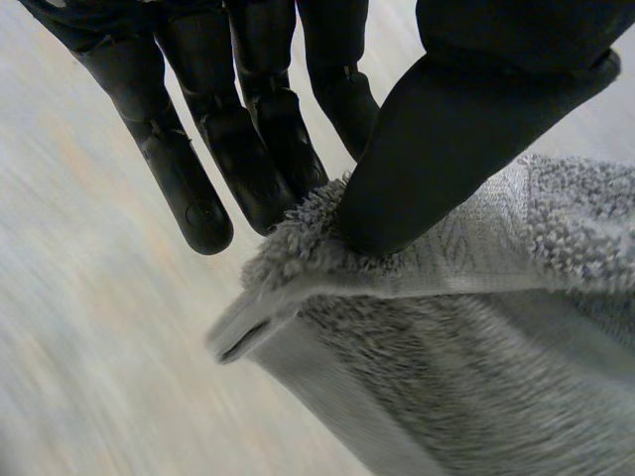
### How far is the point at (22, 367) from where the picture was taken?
I'd say 46.1 cm.

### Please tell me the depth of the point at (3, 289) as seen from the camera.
I'd estimate 46.6 cm.

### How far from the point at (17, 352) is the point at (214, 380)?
The distance is about 23.4 cm.

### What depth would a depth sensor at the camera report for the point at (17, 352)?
I'd estimate 46.2 cm.

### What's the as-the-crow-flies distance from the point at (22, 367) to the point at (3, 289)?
Straight line: 9.7 cm.

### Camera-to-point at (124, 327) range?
Maybe 48.7 cm.

